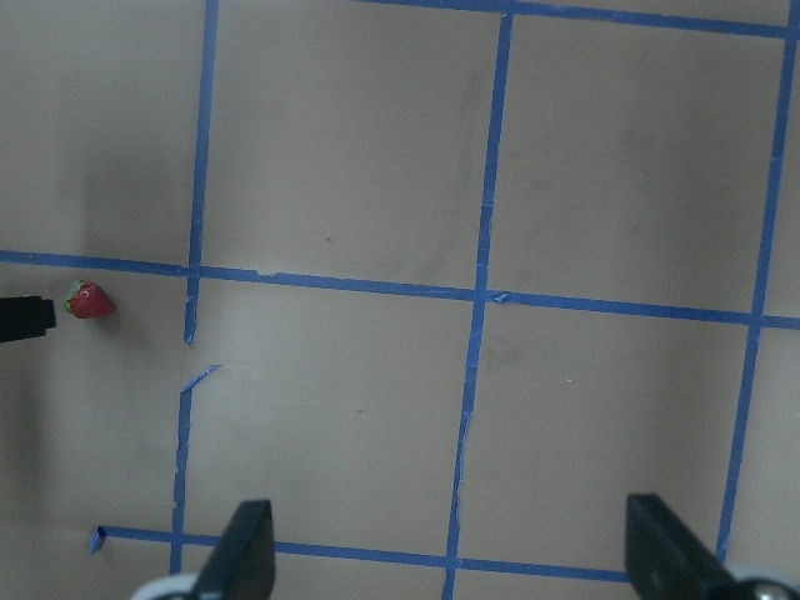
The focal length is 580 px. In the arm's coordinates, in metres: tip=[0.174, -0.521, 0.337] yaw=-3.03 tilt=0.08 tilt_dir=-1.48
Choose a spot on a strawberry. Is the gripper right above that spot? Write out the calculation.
Strawberry: pixel (88, 300)
Going straight down, the gripper lands at: (420, 361)
Error right in the picture ≈ -0.267 m
Error up in the picture ≈ 0.058 m
Picture right, in the arm's axes = (cos(yaw), sin(yaw)) = (cos(-3.03), sin(-3.03)) = (-0.994, -0.111)
Picture up, in the arm's axes = (-sin(yaw), cos(yaw)) = (0.111, -0.994)
Move = error right * picture right + error up * picture up = -0.267 * (-0.994, -0.111) + 0.058 * (0.111, -0.994) = (0.272, -0.028) m
Target = tip + move = (0.174, -0.521) + (0.272, -0.028) = (0.446, -0.549) m
Length of the move = sqrt(0.272^2 + (-0.028)^2) = 0.273 m
Lined up (within 0.02 m)? 0.273 >= 0.02, so no
